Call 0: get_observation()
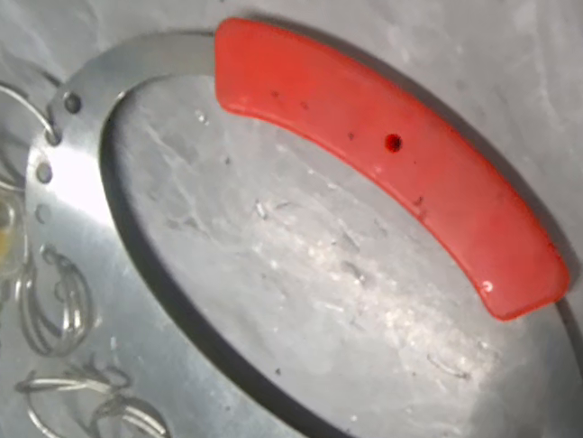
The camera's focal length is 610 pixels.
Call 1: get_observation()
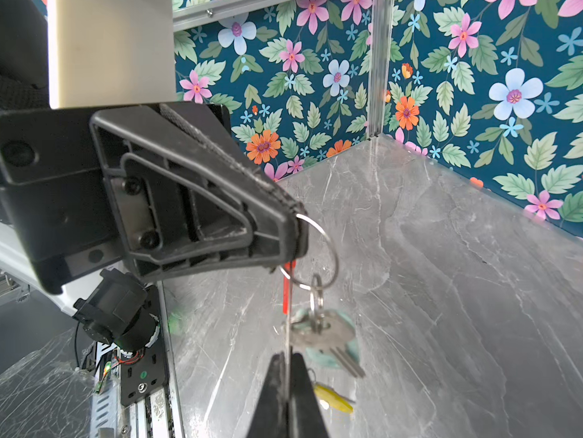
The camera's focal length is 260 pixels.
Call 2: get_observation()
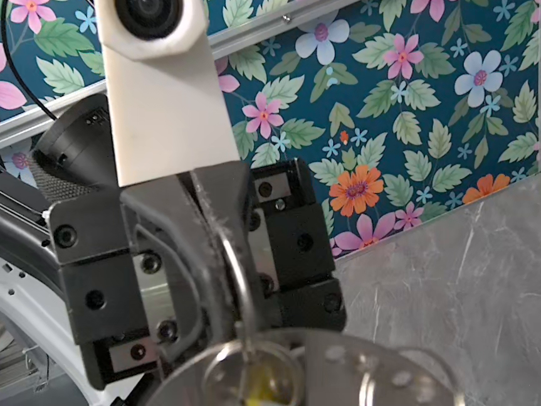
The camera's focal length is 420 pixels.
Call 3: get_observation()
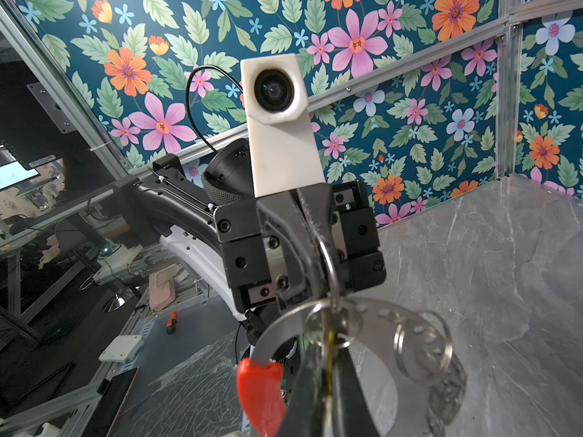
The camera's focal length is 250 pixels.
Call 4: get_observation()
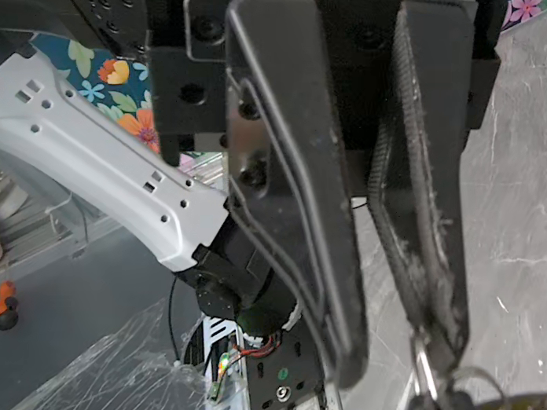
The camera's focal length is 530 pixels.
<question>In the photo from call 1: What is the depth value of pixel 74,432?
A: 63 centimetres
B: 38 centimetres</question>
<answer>B: 38 centimetres</answer>
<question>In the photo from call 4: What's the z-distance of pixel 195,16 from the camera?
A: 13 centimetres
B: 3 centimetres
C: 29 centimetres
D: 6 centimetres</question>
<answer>A: 13 centimetres</answer>
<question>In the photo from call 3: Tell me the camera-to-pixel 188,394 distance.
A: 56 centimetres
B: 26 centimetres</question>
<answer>A: 56 centimetres</answer>
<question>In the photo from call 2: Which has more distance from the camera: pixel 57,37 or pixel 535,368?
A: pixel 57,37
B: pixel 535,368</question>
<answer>A: pixel 57,37</answer>
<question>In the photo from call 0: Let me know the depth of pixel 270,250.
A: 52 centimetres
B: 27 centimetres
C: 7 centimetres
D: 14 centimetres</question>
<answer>D: 14 centimetres</answer>
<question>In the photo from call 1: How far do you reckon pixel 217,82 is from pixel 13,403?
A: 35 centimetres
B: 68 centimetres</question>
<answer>B: 68 centimetres</answer>
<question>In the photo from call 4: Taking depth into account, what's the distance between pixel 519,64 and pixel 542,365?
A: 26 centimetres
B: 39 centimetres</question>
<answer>B: 39 centimetres</answer>
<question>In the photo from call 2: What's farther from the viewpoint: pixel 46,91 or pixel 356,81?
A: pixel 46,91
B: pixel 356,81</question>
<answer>B: pixel 356,81</answer>
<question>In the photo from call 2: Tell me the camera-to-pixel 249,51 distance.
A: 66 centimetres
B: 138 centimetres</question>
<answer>A: 66 centimetres</answer>
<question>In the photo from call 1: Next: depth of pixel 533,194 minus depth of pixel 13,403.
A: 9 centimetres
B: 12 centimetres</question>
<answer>B: 12 centimetres</answer>
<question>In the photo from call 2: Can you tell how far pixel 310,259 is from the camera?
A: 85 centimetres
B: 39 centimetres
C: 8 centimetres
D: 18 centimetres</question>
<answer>D: 18 centimetres</answer>
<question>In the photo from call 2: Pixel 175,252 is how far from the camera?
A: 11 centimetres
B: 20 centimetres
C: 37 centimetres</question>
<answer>A: 11 centimetres</answer>
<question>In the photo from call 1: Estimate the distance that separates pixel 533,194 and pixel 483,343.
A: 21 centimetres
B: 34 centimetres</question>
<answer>B: 34 centimetres</answer>
